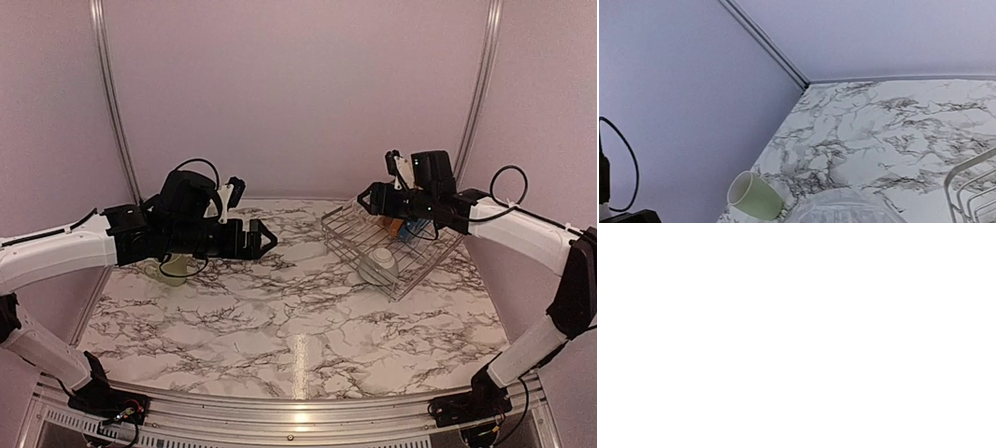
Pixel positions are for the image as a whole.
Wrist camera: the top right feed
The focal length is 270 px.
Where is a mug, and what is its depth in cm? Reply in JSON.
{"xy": [755, 197], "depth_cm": 50.5}
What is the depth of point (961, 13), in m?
0.38
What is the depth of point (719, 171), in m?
0.77
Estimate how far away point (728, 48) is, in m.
0.74
